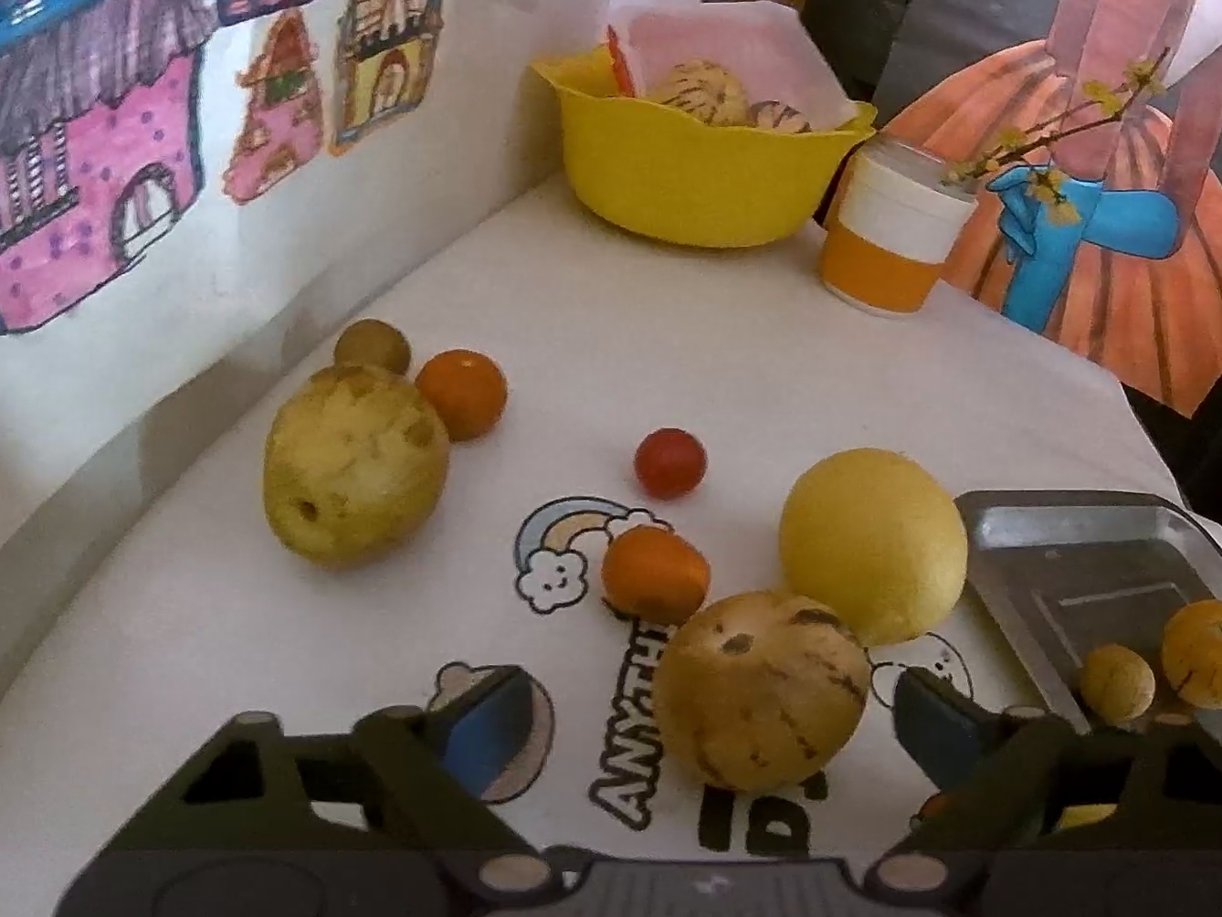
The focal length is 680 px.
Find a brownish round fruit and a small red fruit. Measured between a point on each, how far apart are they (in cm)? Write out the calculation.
Brownish round fruit: at (761, 688), depth ≈ 13.7 cm
Small red fruit: at (669, 461), depth ≈ 22.3 cm
Difference across the image ≈ 5.8 cm
Depth difference = 22.3 − 13.7 = 8.6 cm
Distance = √(difference across the image² + depth difference²) = √(5.8² + 8.6²) = 10.4 cm
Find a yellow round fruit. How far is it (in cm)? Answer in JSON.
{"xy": [872, 540], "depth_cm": 17.9}
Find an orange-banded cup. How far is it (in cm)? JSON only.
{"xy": [898, 222], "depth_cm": 37.5}
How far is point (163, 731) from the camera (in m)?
0.12
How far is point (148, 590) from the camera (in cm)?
14.0
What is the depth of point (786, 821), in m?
0.16
